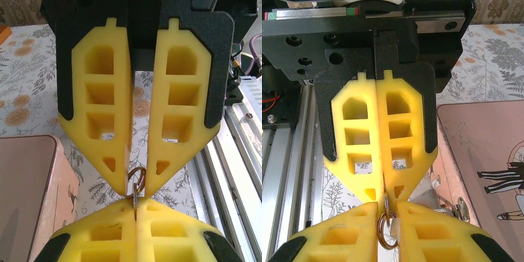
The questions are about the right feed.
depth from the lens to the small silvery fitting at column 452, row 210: 205mm
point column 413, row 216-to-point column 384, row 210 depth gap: 21mm
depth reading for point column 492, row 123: 236mm
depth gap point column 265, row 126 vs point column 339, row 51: 225mm
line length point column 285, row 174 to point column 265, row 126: 93mm
